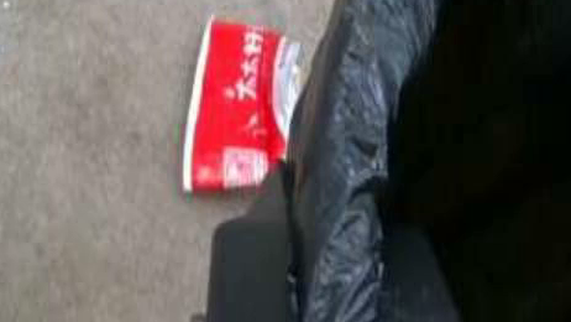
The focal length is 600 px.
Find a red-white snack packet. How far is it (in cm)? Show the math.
Pixel: (245, 93)
Endpoints: (228, 188), (257, 26)
Span in pixels = √((257 − 228)² + (188 − 26)²) = 165 px
Real span ≈ 14.5 cm
Depth = focal length × real span / span in pixels = 600 × 14.5 / 165 = 52.7 cm
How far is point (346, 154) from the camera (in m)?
0.101
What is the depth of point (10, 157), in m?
0.456
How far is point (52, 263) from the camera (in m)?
0.433
